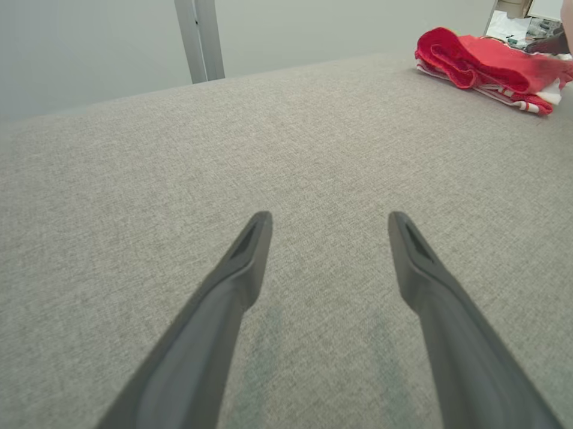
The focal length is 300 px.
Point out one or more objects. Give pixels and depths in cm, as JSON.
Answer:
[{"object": "grey post", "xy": [200, 37], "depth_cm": 59.4}, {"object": "garment", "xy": [485, 68], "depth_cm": 29.4}]

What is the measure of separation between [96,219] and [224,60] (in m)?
0.58

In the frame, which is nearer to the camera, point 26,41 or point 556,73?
point 556,73

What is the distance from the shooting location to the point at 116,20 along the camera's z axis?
1.672 ft

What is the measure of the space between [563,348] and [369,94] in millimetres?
266

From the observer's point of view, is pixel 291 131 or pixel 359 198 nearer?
pixel 359 198

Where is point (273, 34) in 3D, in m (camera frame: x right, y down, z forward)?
(-0.030, -0.417, 0.664)

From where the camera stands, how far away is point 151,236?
162mm

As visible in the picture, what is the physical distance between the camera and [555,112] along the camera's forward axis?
0.29m

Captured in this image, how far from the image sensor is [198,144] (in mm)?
226

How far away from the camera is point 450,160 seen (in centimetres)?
21.4

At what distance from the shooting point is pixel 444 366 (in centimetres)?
6.3

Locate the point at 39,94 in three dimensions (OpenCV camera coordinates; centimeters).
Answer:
(-42.0, -20.4, 51.5)

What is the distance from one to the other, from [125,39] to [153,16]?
6.7 centimetres

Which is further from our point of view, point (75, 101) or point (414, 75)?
point (75, 101)

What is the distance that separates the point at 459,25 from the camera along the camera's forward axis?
0.97 m

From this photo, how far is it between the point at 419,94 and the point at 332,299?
0.28 meters

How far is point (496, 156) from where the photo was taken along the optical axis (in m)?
0.22
